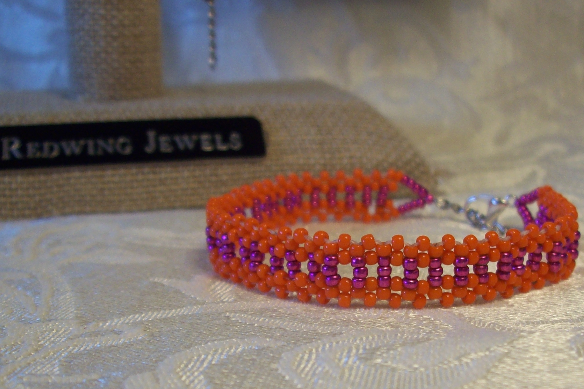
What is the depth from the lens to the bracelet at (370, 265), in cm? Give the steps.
Edge pixels: (207, 237), (578, 237)
Real span across the line of sight ≈ 6.4 cm
Apparent span = 578 - 207 = 371 px
Focal length ≈ 860 px
Depth = focal length · real span / apparent span = 860 · 6.4 / 371 = 14.8 cm
